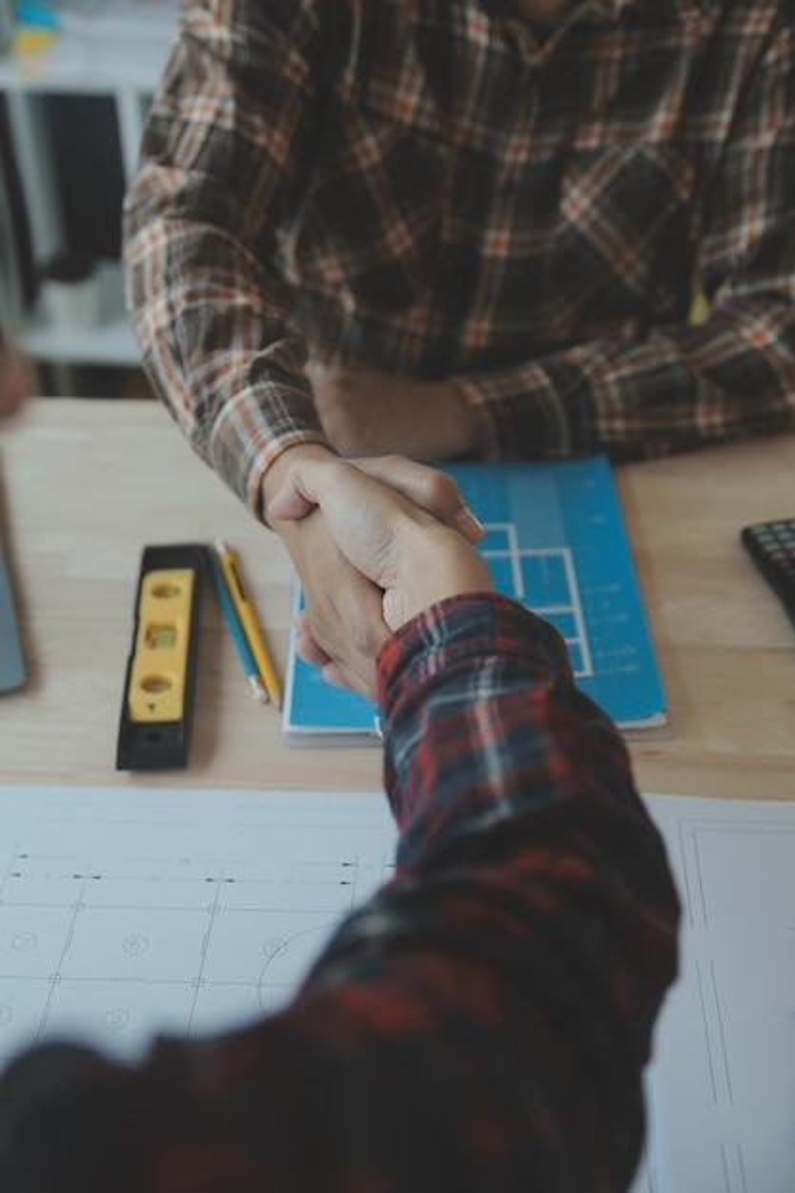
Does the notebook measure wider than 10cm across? Yes.
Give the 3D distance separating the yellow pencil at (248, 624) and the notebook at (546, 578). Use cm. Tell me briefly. Measured in 3D, the distance from the yellow pencil at (248, 624) to the notebook at (546, 578) is 19.9cm.
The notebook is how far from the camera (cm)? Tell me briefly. The notebook appears at a camera distance of 114.8cm.
